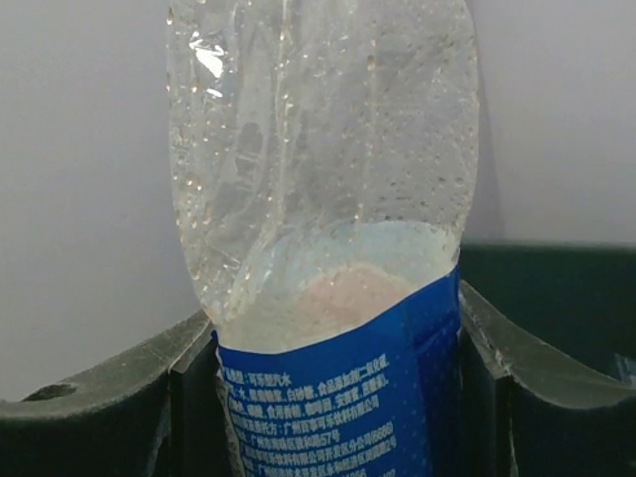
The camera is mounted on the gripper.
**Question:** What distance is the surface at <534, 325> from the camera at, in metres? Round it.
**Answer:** The depth is 0.47 m.

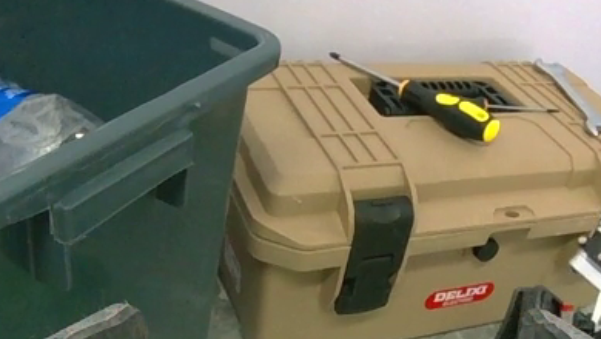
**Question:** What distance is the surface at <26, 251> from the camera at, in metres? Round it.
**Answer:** The depth is 0.25 m.

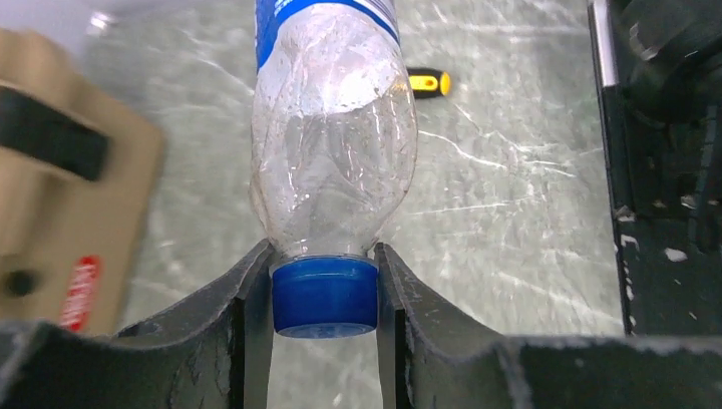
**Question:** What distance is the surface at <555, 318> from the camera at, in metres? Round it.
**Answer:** The depth is 0.34 m.

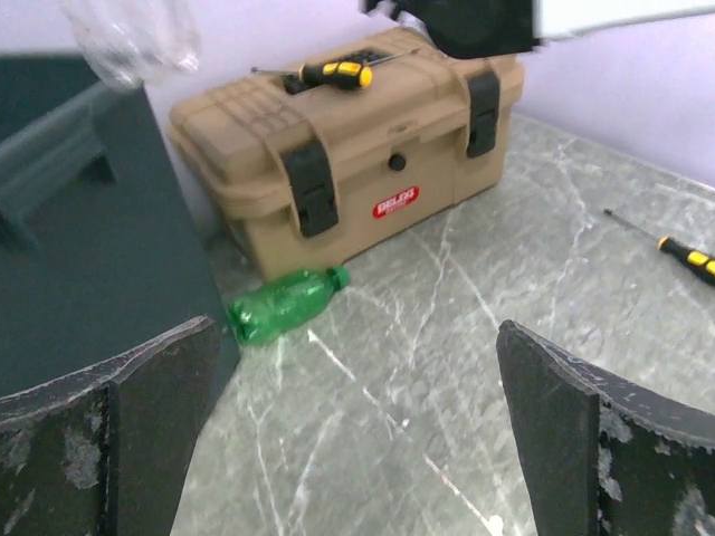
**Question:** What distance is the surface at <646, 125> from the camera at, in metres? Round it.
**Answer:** The depth is 0.79 m.

